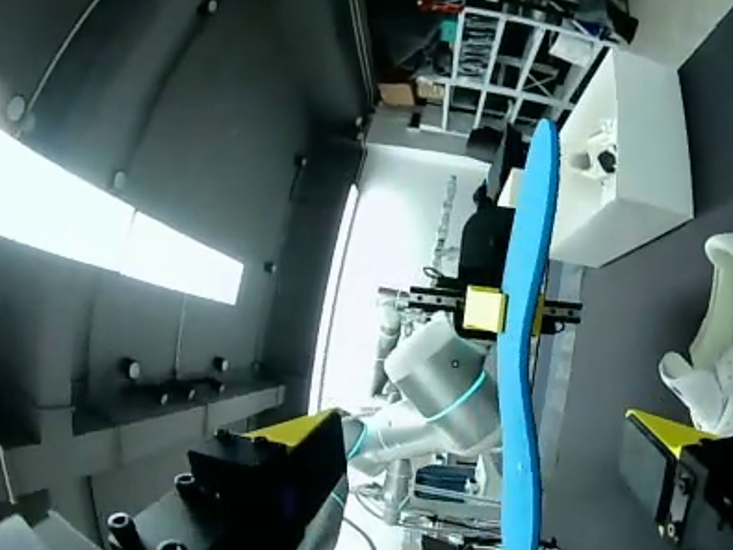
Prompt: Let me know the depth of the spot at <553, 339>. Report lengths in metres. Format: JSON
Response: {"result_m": 1.07}

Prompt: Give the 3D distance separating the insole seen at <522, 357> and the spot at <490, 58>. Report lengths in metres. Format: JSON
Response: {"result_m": 3.89}

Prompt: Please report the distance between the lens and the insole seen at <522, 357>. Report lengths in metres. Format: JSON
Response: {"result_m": 0.17}

